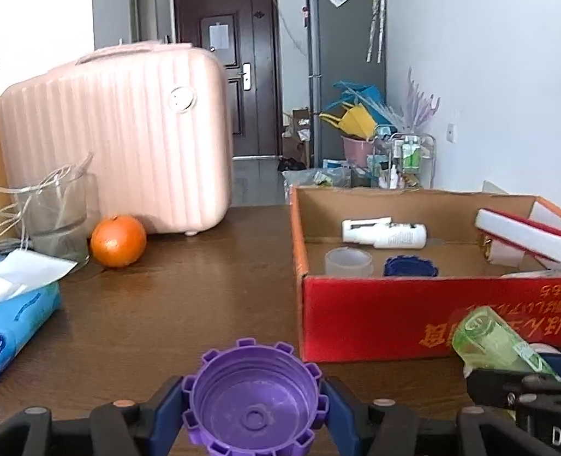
Need depth of the purple cap at x=255, y=415 from the camera. (Unit: centimetres) Answer: approx. 13.6 cm
Guess how far the surface at x=209, y=0 is from the lens. (Unit: centimetres) Answer: approx. 414.1 cm
Which is further into the scene, the surface at x=286, y=311 or the surface at x=466, y=1? Answer: the surface at x=466, y=1
So how far away from us is the surface at x=114, y=80 in this picture? (Unit: centimetres) Answer: approx. 42.7 cm
For the log: distance between the purple cap at x=255, y=415 and the surface at x=560, y=101? (Unit: centimetres) Answer: approx. 129.0 cm
Tell me if the surface at x=204, y=383 is beyond 32 cm from the camera. (yes/no) Answer: no
What's the camera's distance to the surface at x=216, y=105? (Unit: centimetres) Answer: approx. 46.0 cm
Length of the straight line joining the surface at x=204, y=383 and the surface at x=114, y=80? (Unit: centimetres) Answer: approx. 40.4 cm
